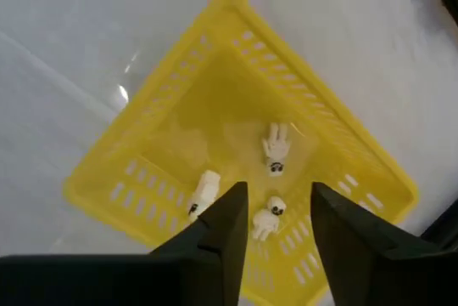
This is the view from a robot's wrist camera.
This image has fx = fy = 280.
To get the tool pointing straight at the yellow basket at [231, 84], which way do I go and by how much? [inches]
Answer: left: 1.1 inches / up: 1.4 inches
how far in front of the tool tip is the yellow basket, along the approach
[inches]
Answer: 3.2 inches
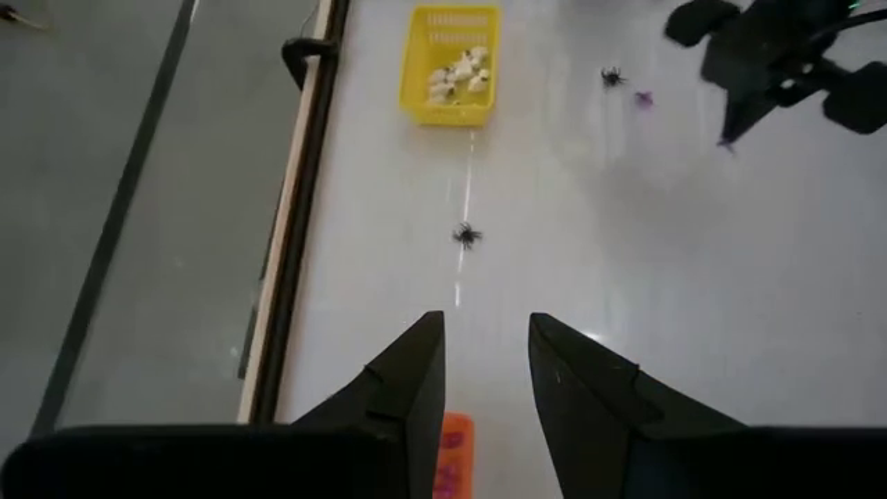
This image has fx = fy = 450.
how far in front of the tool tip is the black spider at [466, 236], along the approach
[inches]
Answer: 15.9 inches
